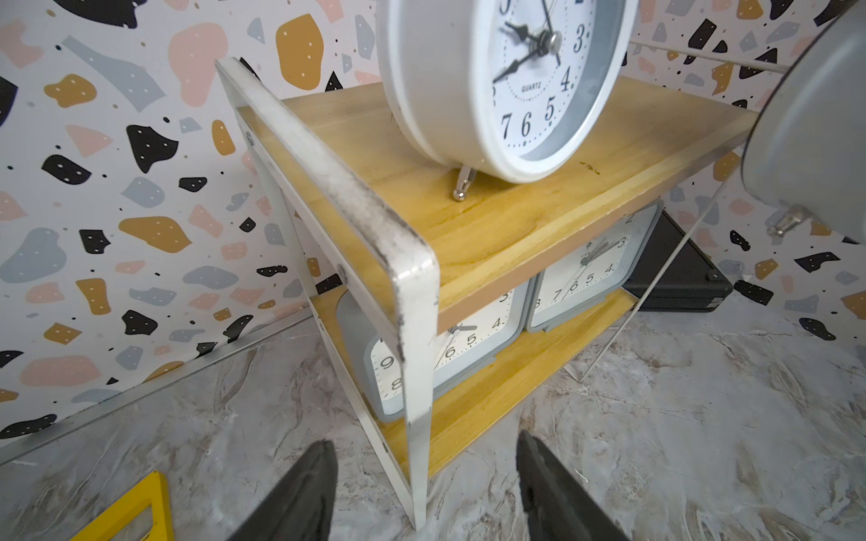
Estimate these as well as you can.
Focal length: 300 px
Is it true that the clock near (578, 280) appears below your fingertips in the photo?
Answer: No.
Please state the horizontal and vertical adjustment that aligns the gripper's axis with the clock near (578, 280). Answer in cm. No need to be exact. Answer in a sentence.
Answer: It's 14 cm right and 4 cm down.
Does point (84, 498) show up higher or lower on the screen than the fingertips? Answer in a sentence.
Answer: In the image, point (84, 498) appears lower than the fingertips.
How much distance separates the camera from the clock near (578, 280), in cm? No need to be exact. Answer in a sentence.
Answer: Its depth is about 28 cm.
